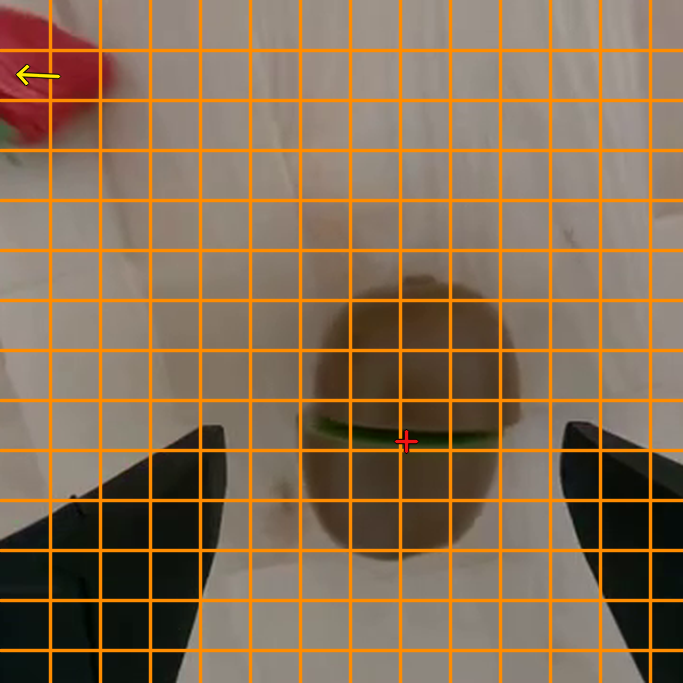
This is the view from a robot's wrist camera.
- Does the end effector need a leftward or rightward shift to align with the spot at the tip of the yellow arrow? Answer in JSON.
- {"value": "left"}
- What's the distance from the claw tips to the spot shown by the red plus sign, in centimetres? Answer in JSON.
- {"value_cm": 2.9}
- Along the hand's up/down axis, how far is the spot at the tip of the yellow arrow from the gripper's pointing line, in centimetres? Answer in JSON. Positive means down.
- {"down_cm": -6.4}
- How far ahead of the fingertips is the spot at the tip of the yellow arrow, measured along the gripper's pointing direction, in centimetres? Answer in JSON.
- {"value_cm": 5.5}
